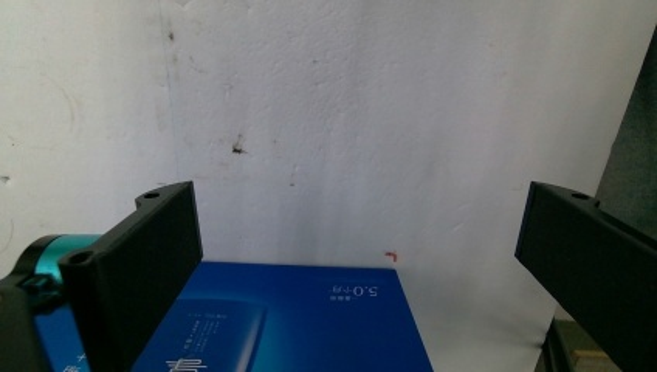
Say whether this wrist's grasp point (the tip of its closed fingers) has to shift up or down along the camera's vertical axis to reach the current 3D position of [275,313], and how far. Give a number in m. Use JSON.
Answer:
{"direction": "down", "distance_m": 0.069}

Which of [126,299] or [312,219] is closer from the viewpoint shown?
[126,299]

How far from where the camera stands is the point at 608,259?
71 millimetres

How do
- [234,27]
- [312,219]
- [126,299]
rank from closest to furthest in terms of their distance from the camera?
[126,299], [234,27], [312,219]

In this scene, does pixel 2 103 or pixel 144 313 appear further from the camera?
pixel 2 103

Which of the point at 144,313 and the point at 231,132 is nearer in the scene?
the point at 144,313

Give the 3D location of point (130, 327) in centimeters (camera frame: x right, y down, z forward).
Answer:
(-3.9, 2.8, 6.5)

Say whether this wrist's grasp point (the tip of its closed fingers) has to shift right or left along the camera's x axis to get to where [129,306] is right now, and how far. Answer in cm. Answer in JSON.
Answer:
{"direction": "left", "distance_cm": 4.8}

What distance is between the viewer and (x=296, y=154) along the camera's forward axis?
224 millimetres

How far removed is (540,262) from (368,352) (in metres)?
0.12

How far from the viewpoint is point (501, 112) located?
0.724 ft

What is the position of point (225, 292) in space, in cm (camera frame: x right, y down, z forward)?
(-6.7, 6.8, 21.7)

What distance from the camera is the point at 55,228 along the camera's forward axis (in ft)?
0.77

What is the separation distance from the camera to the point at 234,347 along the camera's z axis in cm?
17.5

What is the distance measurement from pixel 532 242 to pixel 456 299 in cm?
20.0

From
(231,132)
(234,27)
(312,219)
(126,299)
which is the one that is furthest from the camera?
(312,219)

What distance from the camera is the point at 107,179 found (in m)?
0.22

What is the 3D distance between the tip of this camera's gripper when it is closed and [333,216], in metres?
0.13

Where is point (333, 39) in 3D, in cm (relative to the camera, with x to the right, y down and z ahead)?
(0.3, -8.8, 20.1)

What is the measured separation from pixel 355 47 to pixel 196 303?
0.18 metres

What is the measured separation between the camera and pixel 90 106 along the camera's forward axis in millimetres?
207

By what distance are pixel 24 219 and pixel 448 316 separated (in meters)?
0.33

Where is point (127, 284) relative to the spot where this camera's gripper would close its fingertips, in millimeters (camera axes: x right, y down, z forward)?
(-48, 11, -49)

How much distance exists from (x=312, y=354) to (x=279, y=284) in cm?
6.3

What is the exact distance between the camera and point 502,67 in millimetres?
211

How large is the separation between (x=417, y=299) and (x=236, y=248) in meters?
0.15

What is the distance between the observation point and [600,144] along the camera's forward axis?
0.23 m
